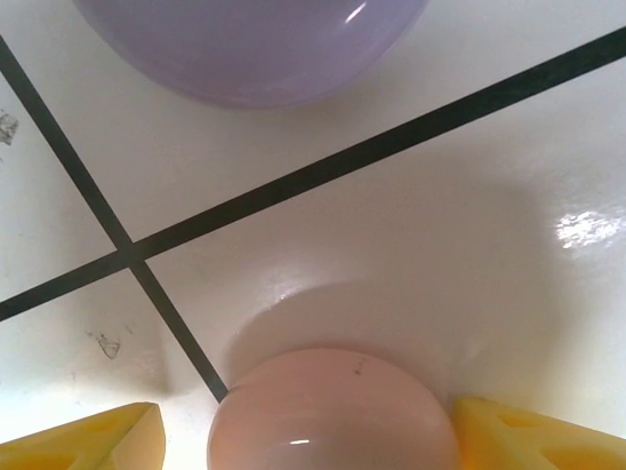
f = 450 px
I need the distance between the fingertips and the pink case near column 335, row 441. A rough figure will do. 2 cm
